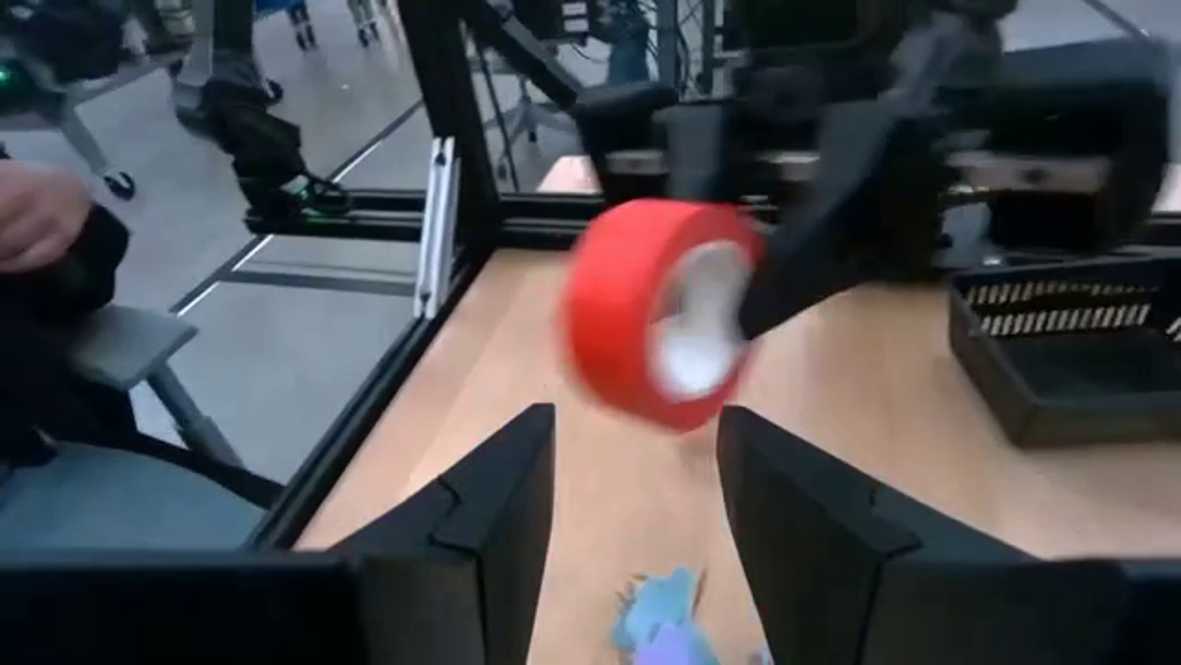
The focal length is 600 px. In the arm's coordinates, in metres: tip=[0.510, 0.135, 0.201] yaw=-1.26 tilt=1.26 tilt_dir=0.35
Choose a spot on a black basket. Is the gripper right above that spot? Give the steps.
Black basket: pixel (1067, 326)
Going straight down, the gripper lands: below the picture
Error right in the picture ~ 0.284 m
Error up in the picture ~ 0.237 m
Picture right, in the arm's axes = (cos(yaw), sin(yaw)) = (cos(-1.26), sin(-1.26)) = (0.306, -0.952)
Picture up, in the arm's axes = (-sin(yaw), cos(yaw)) = (0.952, 0.306)
Move = error right * picture right + error up * picture up = 0.284 * (0.306, -0.952) + 0.237 * (0.952, 0.306) = (0.313, -0.198) m
Target = tip + move = (0.510, 0.135) + (0.313, -0.198) = (0.823, -0.063) m
Distance to move = sqrt(0.313**2 + (-0.198)**2) = 0.370 m
Lined up (within 0.02 m)? 0.370 >= 0.02, so no
